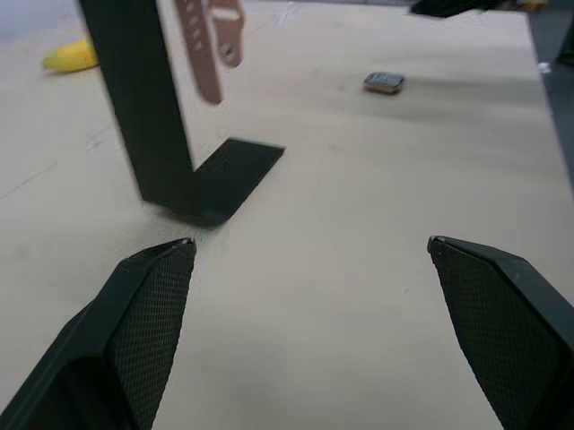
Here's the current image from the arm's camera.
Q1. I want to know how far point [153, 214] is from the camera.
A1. Point [153, 214] lies at roughly 9.7 in from the camera.

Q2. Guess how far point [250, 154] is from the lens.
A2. From the viewpoint of this photo, point [250, 154] is 11.7 in away.

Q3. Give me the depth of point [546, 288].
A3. From the viewpoint of this photo, point [546, 288] is 2.6 in away.

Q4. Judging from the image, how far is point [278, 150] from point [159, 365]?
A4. Measured in 3D, the distance from point [278, 150] to point [159, 365] is 9.5 in.

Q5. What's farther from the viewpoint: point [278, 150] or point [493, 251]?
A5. Looking at point [278, 150] and point [493, 251], the one further back is point [278, 150].

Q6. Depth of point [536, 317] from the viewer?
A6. Measured from the camera, point [536, 317] is 2.4 in away.

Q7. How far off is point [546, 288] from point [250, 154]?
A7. Taking depth into account, point [250, 154] and point [546, 288] are 10.0 in apart.

